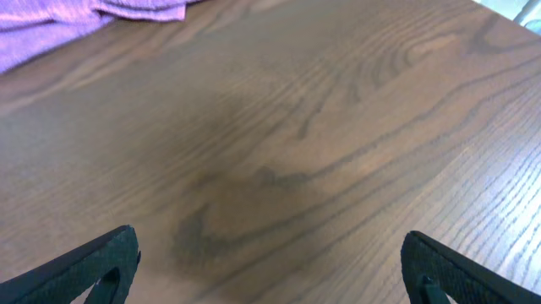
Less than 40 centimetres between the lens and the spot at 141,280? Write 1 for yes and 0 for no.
1

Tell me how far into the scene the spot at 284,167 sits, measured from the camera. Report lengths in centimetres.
About 22.9 centimetres.

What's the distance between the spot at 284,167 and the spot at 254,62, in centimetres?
About 12.9 centimetres.

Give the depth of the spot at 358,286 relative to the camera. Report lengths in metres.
About 0.185 metres.

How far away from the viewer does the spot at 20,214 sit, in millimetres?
About 200 millimetres.

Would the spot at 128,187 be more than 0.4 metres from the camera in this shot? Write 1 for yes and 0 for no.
0

